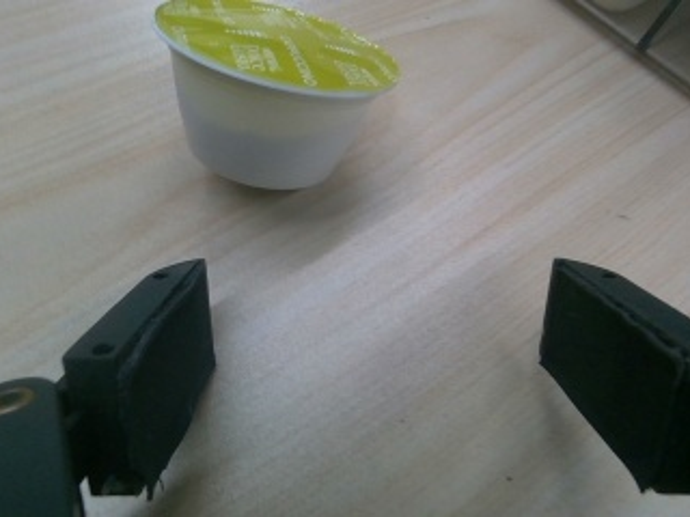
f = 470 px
**Question:** Is point (544, 205) farther from the camera than point (221, 39)?
A. Yes B. No
**Answer:** A

**Question:** At what distance from the camera does point (490, 138) appear?
A. 39 mm B. 143 mm C. 74 mm D. 20 mm
**Answer:** B

**Question:** Pick the farther one: point (387, 401) or point (516, 173).
A. point (387, 401) B. point (516, 173)
**Answer:** B

**Question:** Is point (208, 257) set back farther from the camera than point (225, 39)?
A. No B. Yes
**Answer:** B

**Question:** Find the distance between point (208, 257) and point (516, 173).
A. 46 mm B. 180 mm C. 91 mm
**Answer:** C

